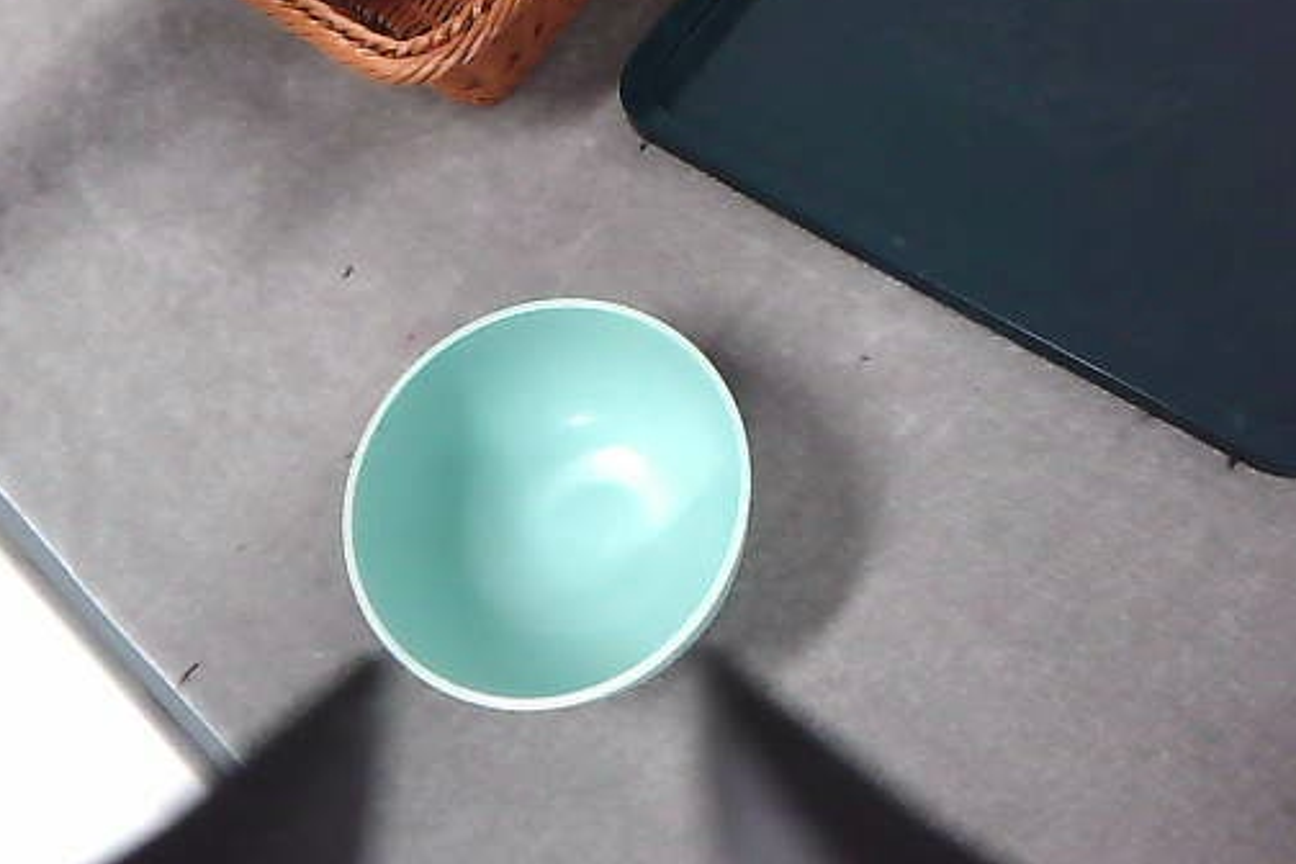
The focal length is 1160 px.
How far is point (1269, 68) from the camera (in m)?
0.355
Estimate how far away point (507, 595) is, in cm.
37.1
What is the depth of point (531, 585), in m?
0.371
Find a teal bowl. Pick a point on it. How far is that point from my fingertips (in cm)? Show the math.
Where the fingertips would meet: pixel (544, 689), depth ≈ 12.3 cm
Teal bowl: pixel (549, 502), depth ≈ 38.1 cm
Ahead = object depth - fingertip depth = 38.1 - 12.3 = 25.8 cm
Right of the fingertips ≈ 0.4 cm
Down from the fingertips ≈ 0.1 cm
Distance = √(ahead² + right² + down²) = √(25.8² + 0.4² + 0.1²) = 25.8 cm
